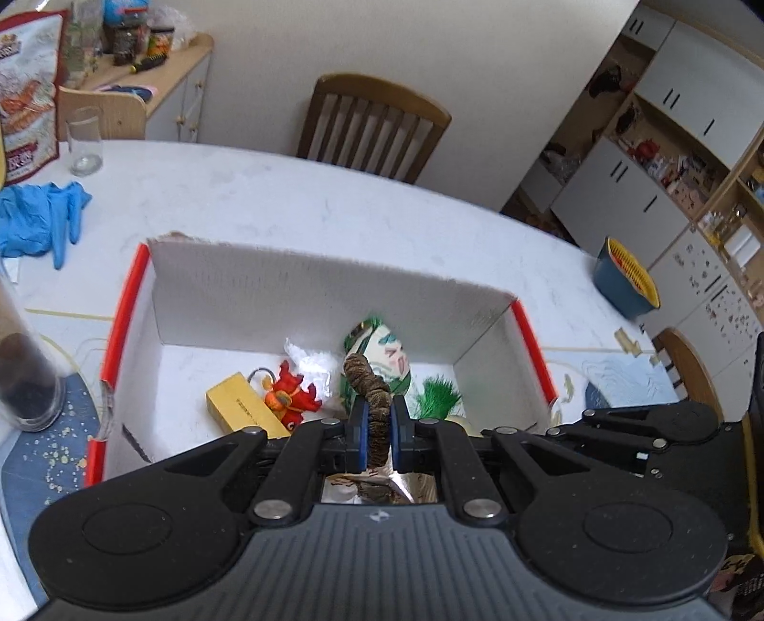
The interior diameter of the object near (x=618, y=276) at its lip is 17 centimetres.
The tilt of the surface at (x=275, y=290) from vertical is 5 degrees.
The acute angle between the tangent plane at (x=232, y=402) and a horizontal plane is 2 degrees.
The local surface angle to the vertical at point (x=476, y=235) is 90 degrees.
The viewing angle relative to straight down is 45 degrees.
